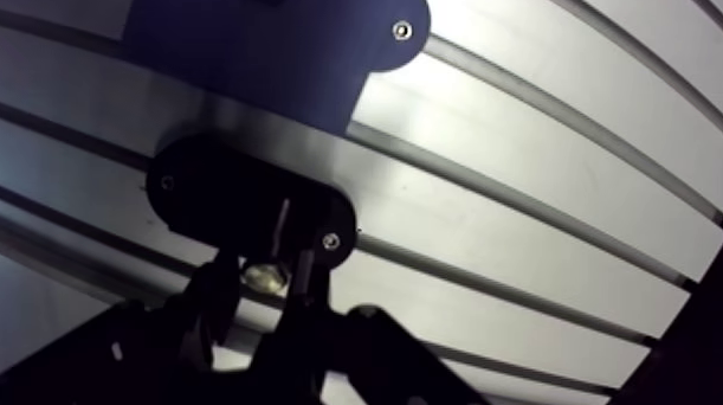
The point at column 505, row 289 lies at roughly 24.6 cm from the camera.
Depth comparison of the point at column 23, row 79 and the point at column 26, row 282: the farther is the point at column 26, row 282.
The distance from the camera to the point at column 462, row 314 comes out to 24.3 cm.
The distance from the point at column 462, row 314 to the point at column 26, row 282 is 25.6 cm.
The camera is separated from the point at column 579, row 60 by 19.1 cm.
